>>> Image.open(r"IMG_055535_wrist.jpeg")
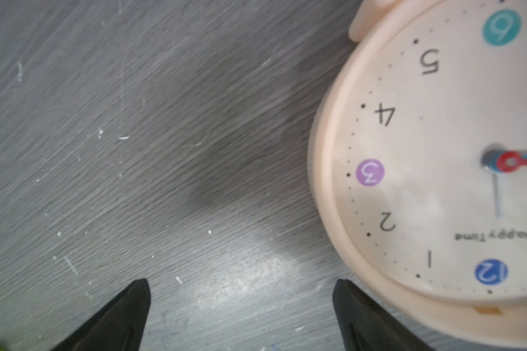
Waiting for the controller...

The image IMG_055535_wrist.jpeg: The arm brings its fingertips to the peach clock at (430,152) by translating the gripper 69 mm right, 62 mm up and 9 mm forward.
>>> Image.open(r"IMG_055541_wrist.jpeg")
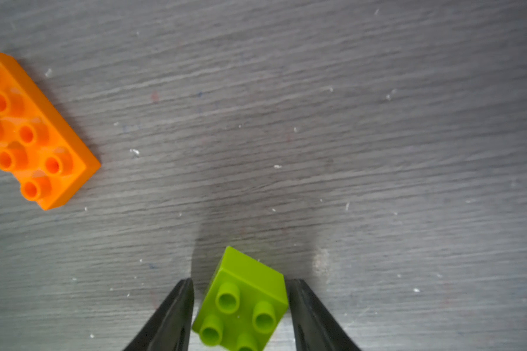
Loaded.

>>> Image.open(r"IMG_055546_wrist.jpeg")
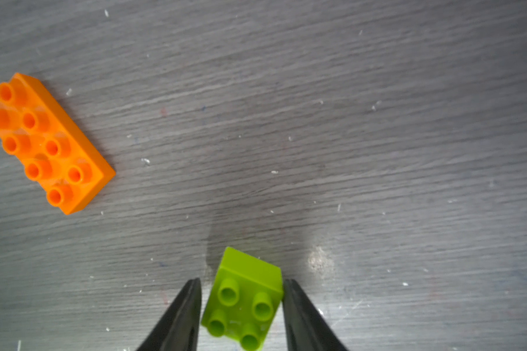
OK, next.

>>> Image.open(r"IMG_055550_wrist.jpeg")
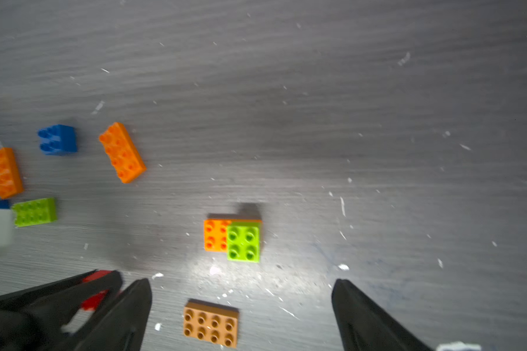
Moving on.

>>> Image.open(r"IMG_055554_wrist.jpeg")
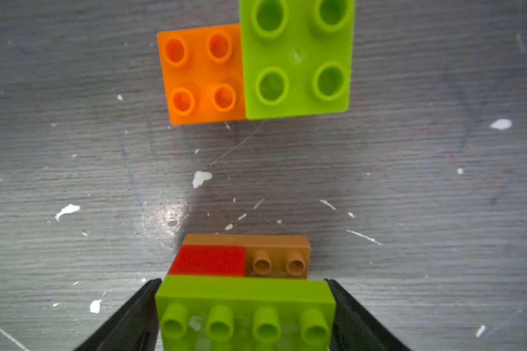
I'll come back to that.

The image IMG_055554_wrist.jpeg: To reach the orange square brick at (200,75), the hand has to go left.
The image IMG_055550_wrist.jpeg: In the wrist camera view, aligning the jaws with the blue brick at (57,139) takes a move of 239 mm left and 16 mm up.
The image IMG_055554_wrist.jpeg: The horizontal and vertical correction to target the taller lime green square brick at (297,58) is 13 mm right and 91 mm up.
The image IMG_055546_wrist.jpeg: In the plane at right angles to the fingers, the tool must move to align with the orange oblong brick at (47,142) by 97 mm left and 59 mm up.
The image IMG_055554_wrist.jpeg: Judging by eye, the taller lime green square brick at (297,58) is 53 mm from the camera.
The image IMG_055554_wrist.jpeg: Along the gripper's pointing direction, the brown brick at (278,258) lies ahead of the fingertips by 6 mm.
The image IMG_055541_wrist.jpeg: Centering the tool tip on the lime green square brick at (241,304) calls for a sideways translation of 3 mm left.
